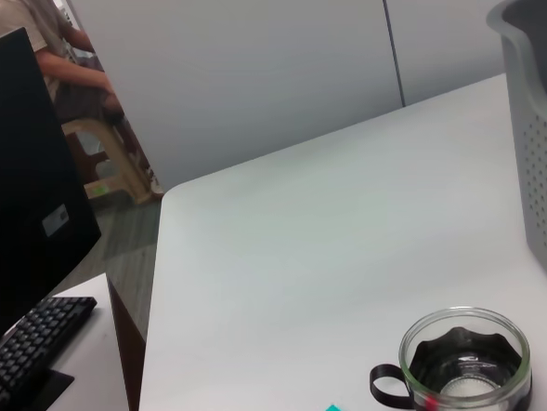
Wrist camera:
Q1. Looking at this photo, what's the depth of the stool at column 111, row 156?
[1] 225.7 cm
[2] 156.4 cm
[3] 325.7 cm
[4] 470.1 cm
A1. [1]

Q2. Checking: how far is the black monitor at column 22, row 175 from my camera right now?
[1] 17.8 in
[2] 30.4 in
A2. [2]

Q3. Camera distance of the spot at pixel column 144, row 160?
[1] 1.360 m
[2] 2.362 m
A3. [2]

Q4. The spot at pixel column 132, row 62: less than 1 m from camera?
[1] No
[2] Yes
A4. [2]

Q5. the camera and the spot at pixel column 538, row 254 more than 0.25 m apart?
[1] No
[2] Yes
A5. [2]

